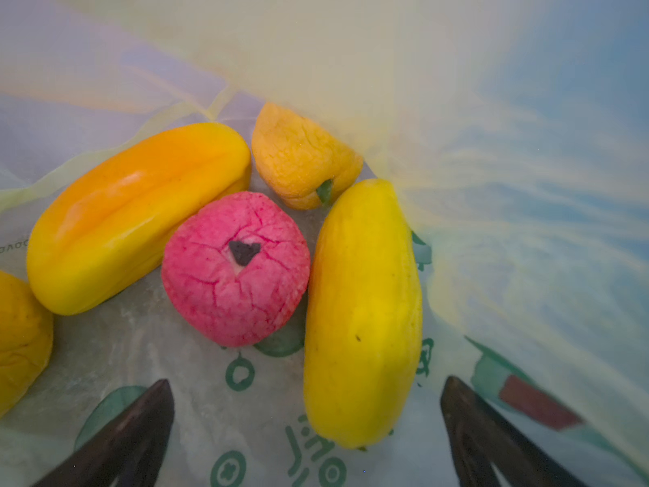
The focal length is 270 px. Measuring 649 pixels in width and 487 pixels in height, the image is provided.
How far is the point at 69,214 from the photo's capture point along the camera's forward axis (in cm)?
11.9

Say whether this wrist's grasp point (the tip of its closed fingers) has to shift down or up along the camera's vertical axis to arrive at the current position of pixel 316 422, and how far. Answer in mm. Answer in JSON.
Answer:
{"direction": "down", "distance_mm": 20}

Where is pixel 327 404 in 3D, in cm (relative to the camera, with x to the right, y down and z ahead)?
(0.1, 5.9, 10.9)

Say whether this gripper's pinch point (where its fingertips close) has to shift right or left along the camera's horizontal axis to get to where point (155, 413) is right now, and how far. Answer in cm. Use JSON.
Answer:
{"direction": "left", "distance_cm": 4.4}

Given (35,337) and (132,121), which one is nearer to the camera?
(35,337)

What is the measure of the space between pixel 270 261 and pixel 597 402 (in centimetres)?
19.3

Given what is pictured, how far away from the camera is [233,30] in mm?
245

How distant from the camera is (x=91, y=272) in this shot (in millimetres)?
117

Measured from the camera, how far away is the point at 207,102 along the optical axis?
0.21 m

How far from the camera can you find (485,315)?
0.17 meters

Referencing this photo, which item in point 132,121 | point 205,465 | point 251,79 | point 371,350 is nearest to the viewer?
point 371,350

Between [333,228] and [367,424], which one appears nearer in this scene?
[367,424]

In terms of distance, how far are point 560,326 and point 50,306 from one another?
276 millimetres

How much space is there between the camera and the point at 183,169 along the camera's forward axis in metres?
0.13

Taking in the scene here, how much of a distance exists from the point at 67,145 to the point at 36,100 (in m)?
0.06

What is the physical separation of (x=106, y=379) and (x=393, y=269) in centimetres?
15.5

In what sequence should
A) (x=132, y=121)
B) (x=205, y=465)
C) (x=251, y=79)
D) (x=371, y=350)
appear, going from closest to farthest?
1. (x=371, y=350)
2. (x=205, y=465)
3. (x=132, y=121)
4. (x=251, y=79)

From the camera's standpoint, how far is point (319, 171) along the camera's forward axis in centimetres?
14.8

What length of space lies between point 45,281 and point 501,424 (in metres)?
0.18

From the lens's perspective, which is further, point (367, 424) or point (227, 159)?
point (227, 159)

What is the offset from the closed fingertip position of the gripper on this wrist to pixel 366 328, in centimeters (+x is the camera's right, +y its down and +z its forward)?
(2.4, -1.7, 1.4)

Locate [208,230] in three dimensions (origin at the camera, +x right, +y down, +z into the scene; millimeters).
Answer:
(-50, -5, 115)

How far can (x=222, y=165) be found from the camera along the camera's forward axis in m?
0.14

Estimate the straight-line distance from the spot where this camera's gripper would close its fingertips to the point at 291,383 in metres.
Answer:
0.06

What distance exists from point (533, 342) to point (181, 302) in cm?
19.4

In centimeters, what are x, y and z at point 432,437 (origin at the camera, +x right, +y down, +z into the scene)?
(5.4, 9.3, 14.7)

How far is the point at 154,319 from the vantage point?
0.488 ft
